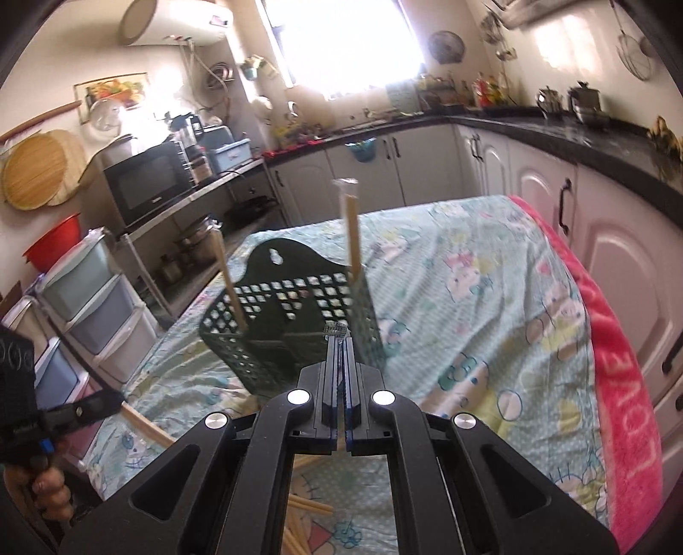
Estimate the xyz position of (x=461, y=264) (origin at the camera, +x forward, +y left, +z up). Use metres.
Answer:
(0.378, -0.190, 0.026)

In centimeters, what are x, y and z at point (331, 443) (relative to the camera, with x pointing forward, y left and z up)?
(6.5, 0.2, -4.6)

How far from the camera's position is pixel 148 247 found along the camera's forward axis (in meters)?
1.11

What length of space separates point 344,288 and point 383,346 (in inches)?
3.89

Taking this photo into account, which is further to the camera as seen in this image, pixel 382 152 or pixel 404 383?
pixel 382 152

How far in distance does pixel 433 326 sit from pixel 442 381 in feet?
0.27

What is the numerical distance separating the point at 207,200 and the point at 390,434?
1856 millimetres

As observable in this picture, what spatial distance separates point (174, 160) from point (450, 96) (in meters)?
1.83

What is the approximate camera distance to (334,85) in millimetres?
1718

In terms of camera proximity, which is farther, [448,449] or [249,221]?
[249,221]

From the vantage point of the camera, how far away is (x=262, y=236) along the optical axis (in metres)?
0.74

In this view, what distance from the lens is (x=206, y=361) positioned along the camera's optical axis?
37.2cm

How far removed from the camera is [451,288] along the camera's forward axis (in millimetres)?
345

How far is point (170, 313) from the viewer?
2.871 feet

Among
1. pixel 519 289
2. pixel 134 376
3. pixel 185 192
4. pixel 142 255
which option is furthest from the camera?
pixel 142 255

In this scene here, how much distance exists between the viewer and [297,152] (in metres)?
1.55

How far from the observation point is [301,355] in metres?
0.22

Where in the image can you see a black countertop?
(555, 128)
